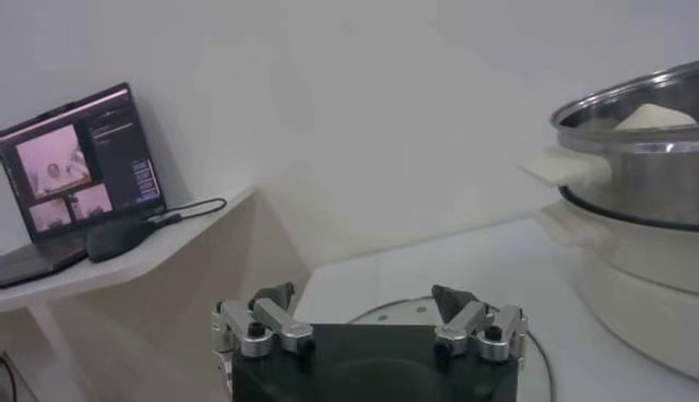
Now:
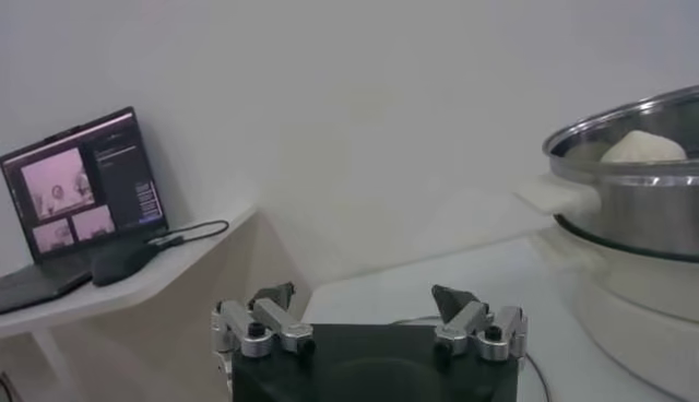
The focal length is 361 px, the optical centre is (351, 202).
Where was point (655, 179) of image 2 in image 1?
[669, 146]
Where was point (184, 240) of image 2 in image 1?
[181, 218]
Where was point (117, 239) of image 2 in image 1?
[114, 218]
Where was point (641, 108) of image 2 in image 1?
[655, 81]
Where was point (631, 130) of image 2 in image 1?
[644, 103]
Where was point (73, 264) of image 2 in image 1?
[70, 242]
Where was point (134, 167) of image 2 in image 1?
[131, 145]
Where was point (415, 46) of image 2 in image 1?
[418, 20]
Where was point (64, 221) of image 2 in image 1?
[61, 200]
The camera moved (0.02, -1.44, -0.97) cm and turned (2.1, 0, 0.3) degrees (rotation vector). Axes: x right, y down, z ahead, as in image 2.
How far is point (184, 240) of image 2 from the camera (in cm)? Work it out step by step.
Same point in image 1: (181, 218)
Lens distortion: small
Without the rotation = (181, 218) rotated by (-2.1, 0, -0.3) degrees = (181, 232)
Disparity in y = 232 - 240 = -8 px, too small to triangulate
Estimated depth ~ 57.6 cm
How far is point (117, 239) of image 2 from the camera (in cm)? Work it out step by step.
Same point in image 1: (114, 218)
Lens distortion: small
Without the rotation = (114, 218) rotated by (-2.1, 0, -0.3) degrees = (114, 233)
Disparity in y = 233 - 239 = -6 px, too small to triangulate
Estimated depth ~ 73.4 cm
